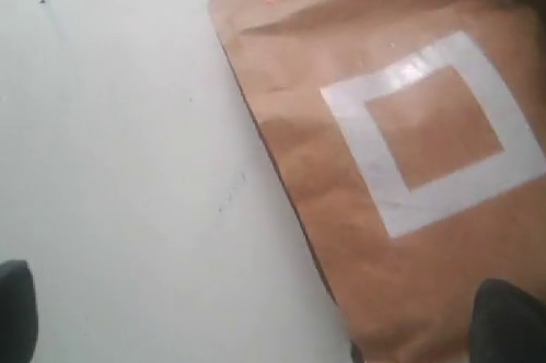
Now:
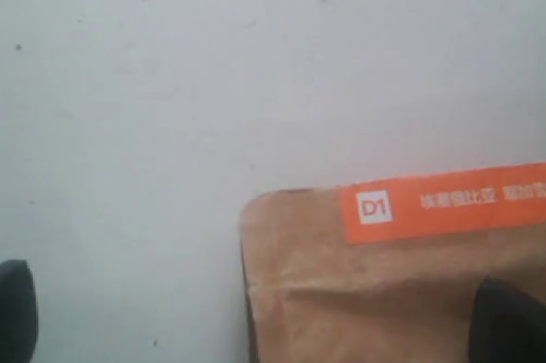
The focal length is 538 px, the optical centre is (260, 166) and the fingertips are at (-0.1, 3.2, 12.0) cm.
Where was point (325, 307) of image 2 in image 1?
[261, 35]
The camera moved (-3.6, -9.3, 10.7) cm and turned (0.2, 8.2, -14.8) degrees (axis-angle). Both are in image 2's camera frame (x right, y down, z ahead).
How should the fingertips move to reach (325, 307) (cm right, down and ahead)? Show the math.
Same point in image 1: (261, 35)
Lens distortion: small
Corrected for the turn = (261, 35) rotated by (-0.2, -8.2, 14.8) degrees = (218, 31)
Disparity in y = 31 - 307 = -276 px
Pixels from centre = 31 - 166 = -135 px
Depth = (focal length × move down - pixels from centre × move ahead) / disparity = (538 × (-9.3) - (-135) × 10.7) / (-276) = (-5003.4 - (-1444.5)) / (-276) = -3558.9 / (-276) = 12.9 cm
Right of the camera = (x - centre x) × depth / focal length = (325 - 260) × 12.9 / 538 = 1.6 cm
Down from the camera = (y - centre y) × depth / focal length = (307 - 166) × 12.9 / 538 = 3.4 cm
From the fingertips = (right, down, depth) - fingertips = (1.6, 3.4, 12.9) - (-0.1, 3.2, 12.0) = (1.7, 0.2, 0.9) cm
Between the fingers? maybe
